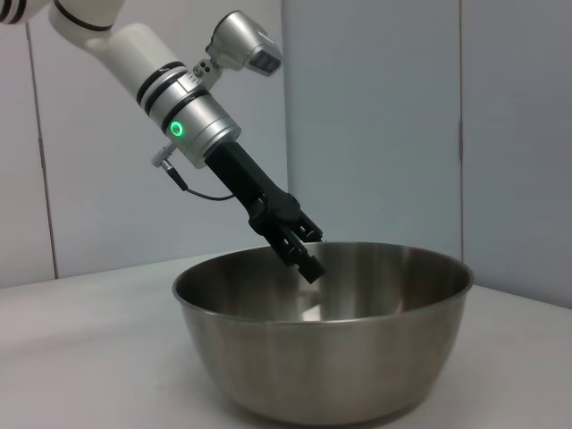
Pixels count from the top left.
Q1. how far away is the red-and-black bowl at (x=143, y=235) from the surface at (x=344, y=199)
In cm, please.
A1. no red-and-black bowl in view

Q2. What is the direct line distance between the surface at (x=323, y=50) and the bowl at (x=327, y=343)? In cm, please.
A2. 63.1

